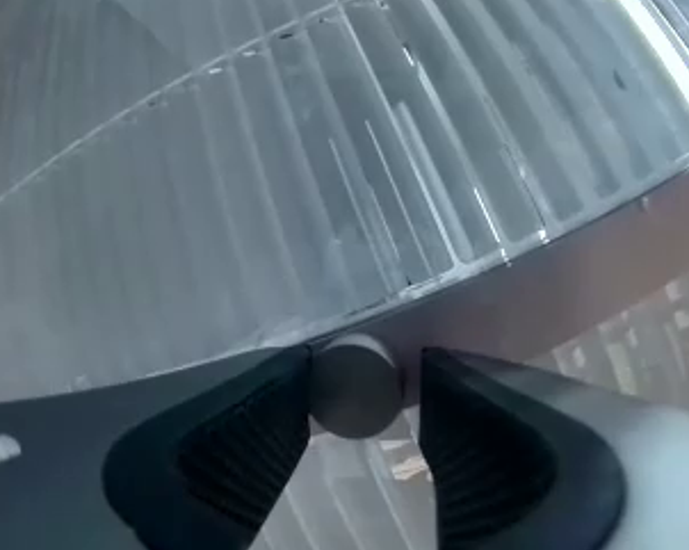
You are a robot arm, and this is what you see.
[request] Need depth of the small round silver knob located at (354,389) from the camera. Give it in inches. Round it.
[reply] Looks like 5 in.
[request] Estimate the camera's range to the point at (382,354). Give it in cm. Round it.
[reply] About 12 cm from the camera.
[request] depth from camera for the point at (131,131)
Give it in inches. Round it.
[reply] Depth: 6 in.
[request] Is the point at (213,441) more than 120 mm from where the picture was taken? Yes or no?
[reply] No.
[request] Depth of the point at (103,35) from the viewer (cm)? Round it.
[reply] I'd say 18 cm.
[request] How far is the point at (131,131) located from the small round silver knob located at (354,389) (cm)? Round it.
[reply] Looks like 17 cm.
